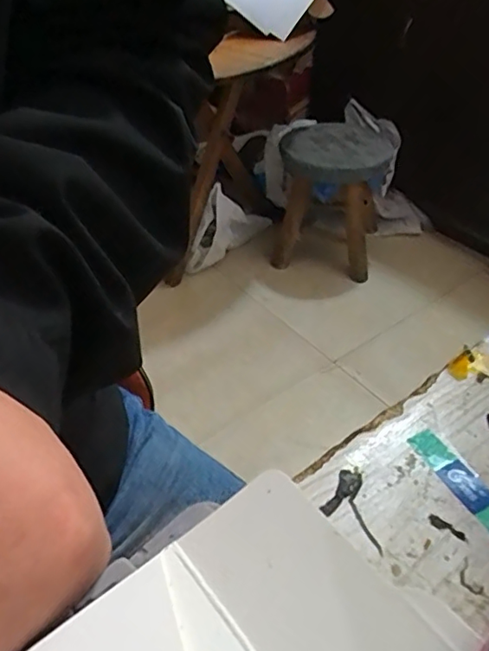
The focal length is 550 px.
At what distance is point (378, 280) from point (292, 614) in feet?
4.779

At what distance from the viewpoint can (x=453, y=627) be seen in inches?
3.84

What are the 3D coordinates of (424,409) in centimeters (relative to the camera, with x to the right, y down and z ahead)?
(5.6, 2.6, 17.2)

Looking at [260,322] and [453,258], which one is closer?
[260,322]

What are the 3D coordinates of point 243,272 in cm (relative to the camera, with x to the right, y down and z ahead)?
(-0.2, -14.6, 153.0)

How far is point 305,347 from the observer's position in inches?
51.63

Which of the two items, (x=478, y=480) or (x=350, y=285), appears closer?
(x=478, y=480)

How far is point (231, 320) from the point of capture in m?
1.395

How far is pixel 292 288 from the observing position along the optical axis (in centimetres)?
154.6

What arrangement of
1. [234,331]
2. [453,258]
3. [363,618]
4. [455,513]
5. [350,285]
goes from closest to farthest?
[363,618]
[455,513]
[234,331]
[350,285]
[453,258]

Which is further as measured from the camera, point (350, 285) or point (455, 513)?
point (350, 285)

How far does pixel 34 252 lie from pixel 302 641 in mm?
119

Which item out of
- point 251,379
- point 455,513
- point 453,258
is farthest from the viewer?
point 453,258

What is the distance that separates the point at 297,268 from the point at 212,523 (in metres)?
1.471

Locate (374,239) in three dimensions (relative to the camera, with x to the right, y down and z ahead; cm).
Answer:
(40.8, -27.2, 174.9)

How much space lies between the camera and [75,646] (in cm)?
10.7

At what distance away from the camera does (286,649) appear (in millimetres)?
104

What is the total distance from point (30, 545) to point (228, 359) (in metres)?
1.193

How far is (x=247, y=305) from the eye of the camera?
4.701 feet

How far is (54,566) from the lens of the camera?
0.350 feet

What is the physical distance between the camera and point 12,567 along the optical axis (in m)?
0.101

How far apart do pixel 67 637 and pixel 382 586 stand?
0.062 meters

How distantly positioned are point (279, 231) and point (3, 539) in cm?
147.2
